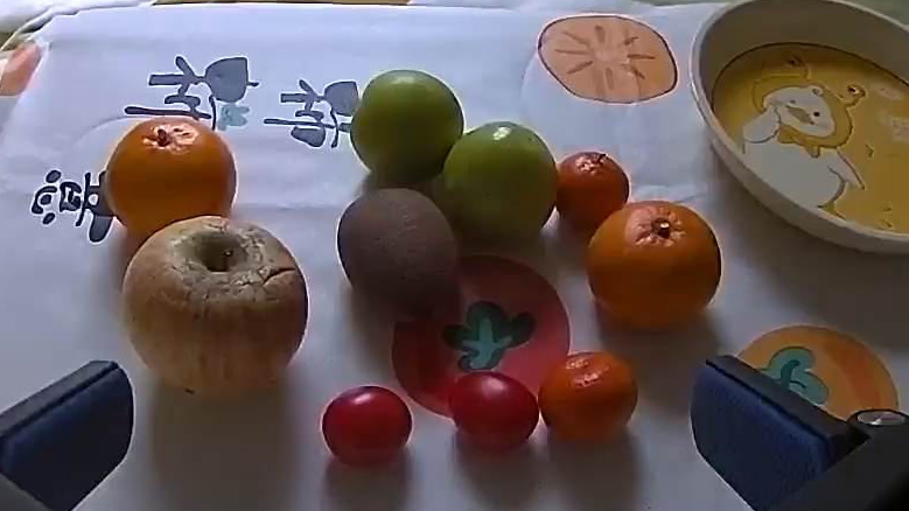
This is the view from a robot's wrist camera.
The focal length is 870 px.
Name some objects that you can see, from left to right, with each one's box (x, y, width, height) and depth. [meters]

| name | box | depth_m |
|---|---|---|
| orange fruit | [103, 118, 133, 121] | 0.373 |
| apple | [123, 216, 185, 178] | 0.305 |
| red cherry tomato | [321, 385, 92, 82] | 0.316 |
| brown kiwi | [337, 188, 122, 130] | 0.362 |
| green lime | [350, 69, 113, 115] | 0.401 |
| green lime | [439, 123, 119, 116] | 0.379 |
| red cherry tomato | [448, 372, 92, 80] | 0.322 |
| orange fruit | [538, 351, 99, 91] | 0.320 |
| orange fruit | [538, 14, 140, 90] | 0.500 |
| orange fruit | [557, 152, 73, 83] | 0.397 |
| orange fruit | [587, 202, 134, 127] | 0.349 |

